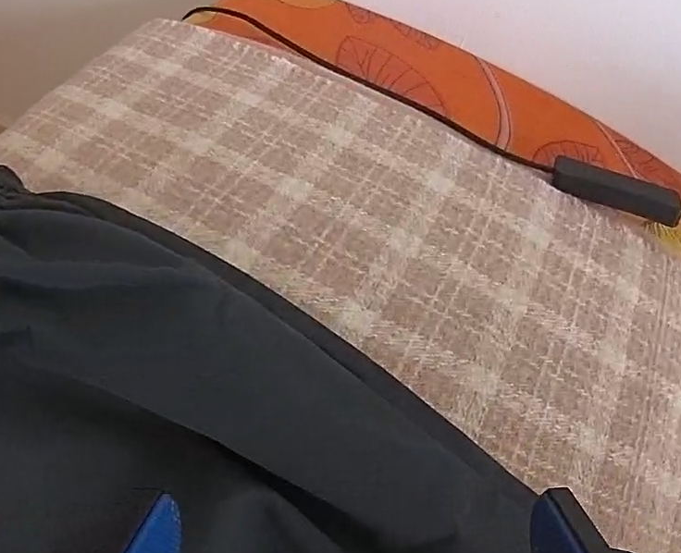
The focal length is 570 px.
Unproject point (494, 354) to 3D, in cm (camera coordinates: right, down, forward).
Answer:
(5.6, 2.8, 20.0)

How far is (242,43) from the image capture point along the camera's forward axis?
284mm

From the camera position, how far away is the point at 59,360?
0.491 ft

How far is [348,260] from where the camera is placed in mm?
212

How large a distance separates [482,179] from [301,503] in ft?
0.554

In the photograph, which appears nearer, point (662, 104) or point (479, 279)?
point (479, 279)

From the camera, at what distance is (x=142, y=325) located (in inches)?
6.08

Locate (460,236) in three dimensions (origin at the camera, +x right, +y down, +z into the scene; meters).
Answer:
(0.049, -0.017, 0.230)

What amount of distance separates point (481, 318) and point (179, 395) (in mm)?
114

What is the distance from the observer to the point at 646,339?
8.60 inches

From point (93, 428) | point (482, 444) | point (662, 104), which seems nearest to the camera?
point (93, 428)

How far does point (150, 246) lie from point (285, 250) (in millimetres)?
54

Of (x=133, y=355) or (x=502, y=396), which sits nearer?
(x=133, y=355)

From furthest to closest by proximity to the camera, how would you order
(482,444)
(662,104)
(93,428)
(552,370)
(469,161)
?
(662,104) → (469,161) → (552,370) → (482,444) → (93,428)

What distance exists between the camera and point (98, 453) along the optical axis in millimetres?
144

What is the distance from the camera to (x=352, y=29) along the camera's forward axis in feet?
1.065

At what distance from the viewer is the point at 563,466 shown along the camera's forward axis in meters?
0.179

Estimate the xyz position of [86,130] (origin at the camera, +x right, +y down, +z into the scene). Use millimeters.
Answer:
(-112, -67, 231)

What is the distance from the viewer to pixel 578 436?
18.6 cm

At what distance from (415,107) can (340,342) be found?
0.487 feet

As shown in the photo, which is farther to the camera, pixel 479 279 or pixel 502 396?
pixel 479 279

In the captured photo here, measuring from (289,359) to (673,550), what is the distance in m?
0.157

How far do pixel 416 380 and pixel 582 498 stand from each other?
72 millimetres
